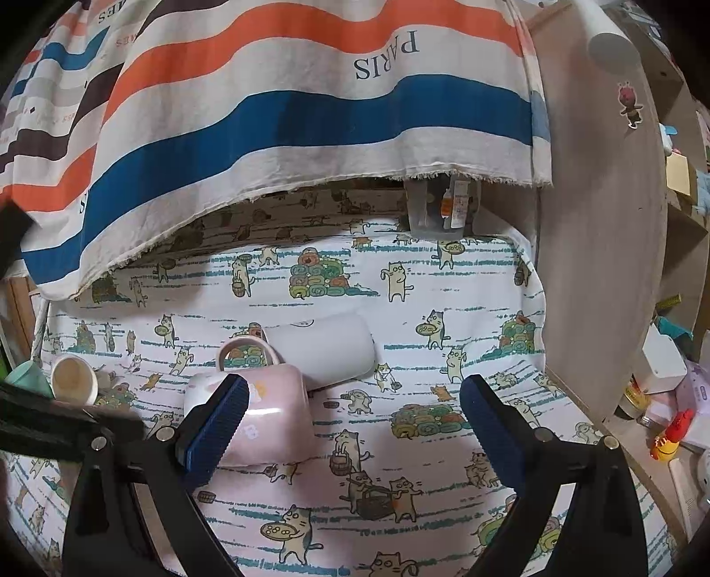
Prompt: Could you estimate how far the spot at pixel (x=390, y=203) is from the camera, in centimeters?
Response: About 45.5 cm from the camera.

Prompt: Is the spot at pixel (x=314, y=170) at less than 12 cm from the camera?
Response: no

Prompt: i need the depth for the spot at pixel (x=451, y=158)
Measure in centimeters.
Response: Estimated at 23.7 cm.

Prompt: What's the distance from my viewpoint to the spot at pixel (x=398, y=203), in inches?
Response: 17.9 in, roughly.

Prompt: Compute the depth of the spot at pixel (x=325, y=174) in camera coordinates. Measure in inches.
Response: Maybe 11.3 in.

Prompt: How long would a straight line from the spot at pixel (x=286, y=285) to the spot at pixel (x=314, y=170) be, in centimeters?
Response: The distance is about 14.4 cm.

